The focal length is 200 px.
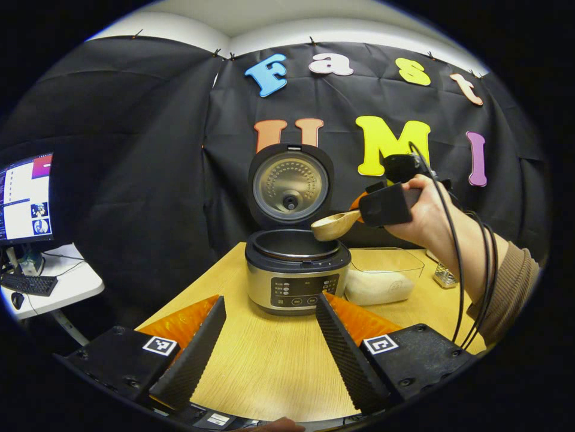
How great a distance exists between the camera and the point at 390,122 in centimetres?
60.4

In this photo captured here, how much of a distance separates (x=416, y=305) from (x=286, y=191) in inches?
18.17

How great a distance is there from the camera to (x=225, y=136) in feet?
2.631

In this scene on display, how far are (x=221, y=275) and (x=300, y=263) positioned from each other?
0.983ft

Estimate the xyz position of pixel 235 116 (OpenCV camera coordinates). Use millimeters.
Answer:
(-247, -559, 795)

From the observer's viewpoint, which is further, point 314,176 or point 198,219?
point 198,219

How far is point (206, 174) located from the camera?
838 mm

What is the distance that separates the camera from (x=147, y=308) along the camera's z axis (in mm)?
642

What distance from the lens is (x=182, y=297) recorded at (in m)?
0.347

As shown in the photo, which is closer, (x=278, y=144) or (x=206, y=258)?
(x=278, y=144)

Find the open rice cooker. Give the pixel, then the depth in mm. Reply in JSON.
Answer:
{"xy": [296, 276], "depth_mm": 282}

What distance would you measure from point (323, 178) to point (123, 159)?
0.788m

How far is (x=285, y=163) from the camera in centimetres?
43.4

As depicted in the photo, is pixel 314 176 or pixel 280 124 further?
pixel 280 124

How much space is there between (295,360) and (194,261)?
31.56 inches

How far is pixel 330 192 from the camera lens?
1.539ft

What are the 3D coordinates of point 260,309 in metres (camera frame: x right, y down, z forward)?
(-0.052, 0.220, 0.345)

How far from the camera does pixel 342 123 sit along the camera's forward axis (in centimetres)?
68.5
